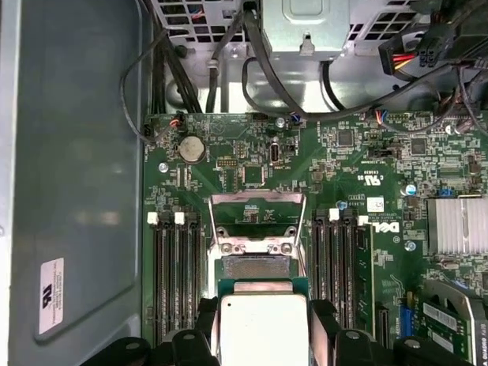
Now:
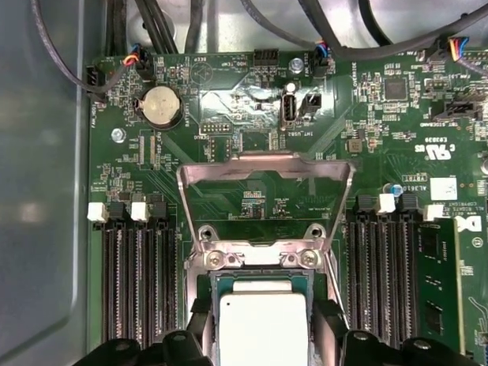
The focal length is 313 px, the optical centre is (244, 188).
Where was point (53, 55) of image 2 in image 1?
[130, 123]
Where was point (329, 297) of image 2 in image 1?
[300, 274]
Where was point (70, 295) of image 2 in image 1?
[134, 270]
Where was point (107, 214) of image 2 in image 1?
[158, 219]
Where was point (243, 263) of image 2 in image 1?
[244, 251]
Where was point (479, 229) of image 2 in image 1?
[398, 231]
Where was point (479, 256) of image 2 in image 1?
[397, 248]
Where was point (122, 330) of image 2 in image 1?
[165, 294]
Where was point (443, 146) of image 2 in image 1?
[375, 176]
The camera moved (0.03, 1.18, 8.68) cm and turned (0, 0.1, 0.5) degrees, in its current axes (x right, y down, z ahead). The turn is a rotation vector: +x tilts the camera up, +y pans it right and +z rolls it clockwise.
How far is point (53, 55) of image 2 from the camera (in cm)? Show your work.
In image 1: (130, 123)
Lens distortion: small
Without the rotation = (130, 123) rotated by (0, -0.1, -0.5) degrees = (129, 124)
Shift in x = 129 - 53 = 76 px
Pixels from centre = 129 - 244 = -115 px
Depth = (focal length · move right - pixels from centre · move ahead) / shift = (313 · 0.03 - (-115) · 8.68) / 76 = (9.39 - (-998.2)) / 76 = 1007.59 / 76 = 13.3 cm
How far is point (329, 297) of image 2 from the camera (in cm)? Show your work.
In image 1: (300, 274)
Lens distortion: small
Without the rotation = (300, 274) rotated by (0, -0.1, -0.5) degrees = (300, 273)
Shift in x = 300 - 329 = -29 px
Pixels from centre = 300 - 244 = 56 px
Depth = (focal length · move right - pixels from centre · move ahead) / shift = (313 · 0.03 - 56 · 8.68) / (-29) = (9.39 - 486.08) / (-29) = -476.69 / (-29) = 16.4 cm
